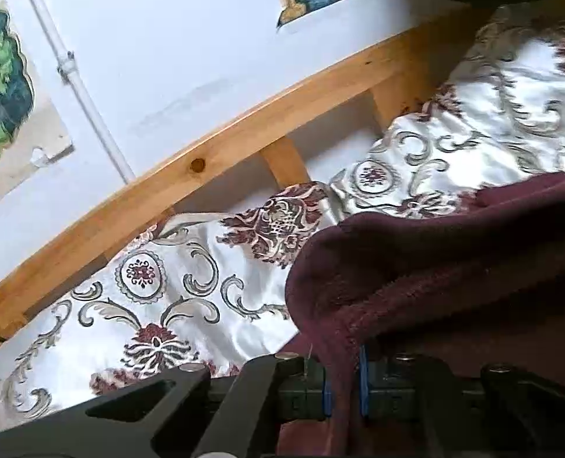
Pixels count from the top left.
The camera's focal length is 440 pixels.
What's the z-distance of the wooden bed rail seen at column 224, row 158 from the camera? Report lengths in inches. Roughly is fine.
Its depth is about 23in.
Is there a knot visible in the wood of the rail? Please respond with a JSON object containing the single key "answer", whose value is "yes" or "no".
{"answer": "yes"}
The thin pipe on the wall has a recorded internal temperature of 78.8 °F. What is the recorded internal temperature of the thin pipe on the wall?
The recorded internal temperature of the pipe is 78.8 °F.
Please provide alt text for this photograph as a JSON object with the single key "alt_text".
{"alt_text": "A robotic gripper holds a fold of dark red fabric in front of a patterned cloth and a wooden rail."}
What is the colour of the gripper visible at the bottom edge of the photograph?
The gripper is predominantly black.
